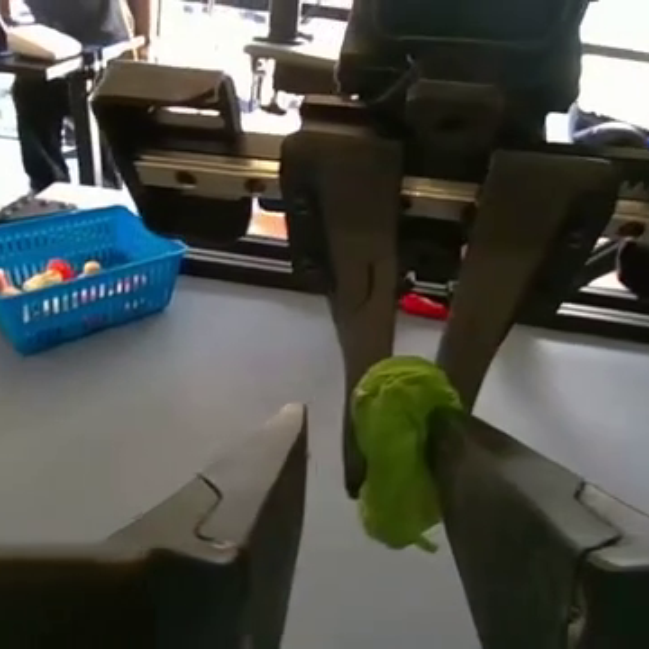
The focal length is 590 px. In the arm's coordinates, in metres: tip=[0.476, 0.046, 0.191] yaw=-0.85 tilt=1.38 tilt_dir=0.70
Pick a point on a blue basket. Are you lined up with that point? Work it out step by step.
Blue basket: pixel (49, 316)
Spot straight below the gripper: (374, 432)
Error right in the image: about -0.193 m
Error up in the image: about 0.280 m
Image right, in the arm's axes = (cos(yaw), sin(yaw)) = (cos(-0.85), sin(-0.85)) = (0.660, -0.751)
Image up, in the arm's axes = (-sin(yaw), cos(yaw)) = (0.751, 0.660)
Move = error right * image right + error up * image up = -0.193 * (0.660, -0.751) + 0.280 * (0.751, 0.660) = (0.083, 0.330) m
Target = tip + move = (0.476, 0.046) + (0.083, 0.330) = (0.559, 0.376) m
Length of the move = sqrt(0.083^2 + 0.330^2) = 0.340 m
Lined up (within 0.02 m)? 0.340 >= 0.02, so no
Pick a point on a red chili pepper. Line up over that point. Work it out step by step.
Red chili pepper: pixel (420, 307)
Spot straight below the gripper: (374, 432)
Error right in the image: about 0.098 m
Error up in the image: about 0.388 m
Image right, in the arm's axes = (cos(yaw), sin(yaw)) = (cos(-0.85), sin(-0.85)) = (0.660, -0.751)
Image up, in the arm's axes = (-sin(yaw), cos(yaw)) = (0.751, 0.660)
Move = error right * image right + error up * image up = 0.098 * (0.660, -0.751) + 0.388 * (0.751, 0.660) = (0.356, 0.182) m
Target = tip + move = (0.476, 0.046) + (0.356, 0.182) = (0.832, 0.228) m
Length of the move = sqrt(0.356^2 + 0.182^2) = 0.400 m
Lined up already (within 0.02 m)? 0.400 >= 0.02, so no
